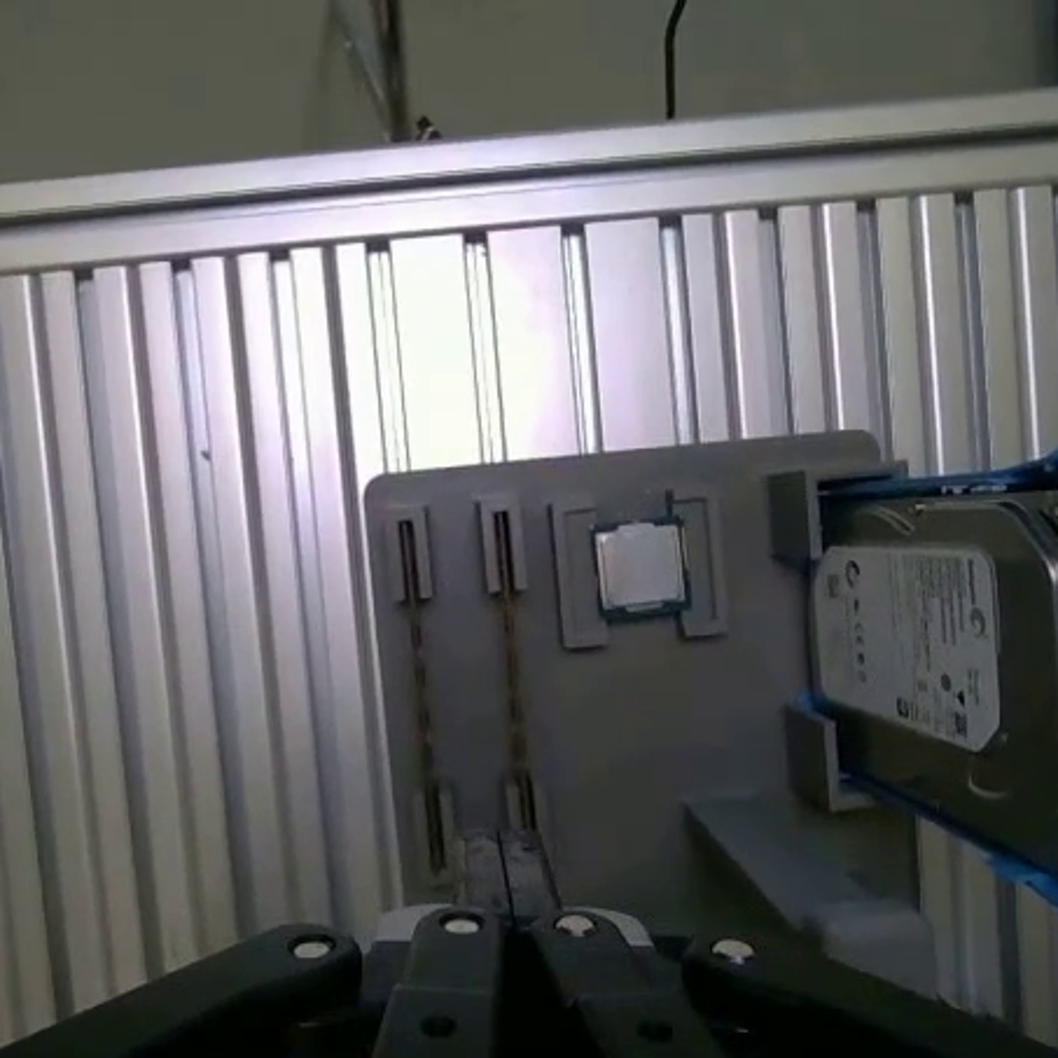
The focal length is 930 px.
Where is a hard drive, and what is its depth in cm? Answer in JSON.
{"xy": [982, 676], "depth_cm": 25.6}
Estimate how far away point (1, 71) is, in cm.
107.9
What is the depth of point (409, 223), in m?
0.368
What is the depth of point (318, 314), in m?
0.370
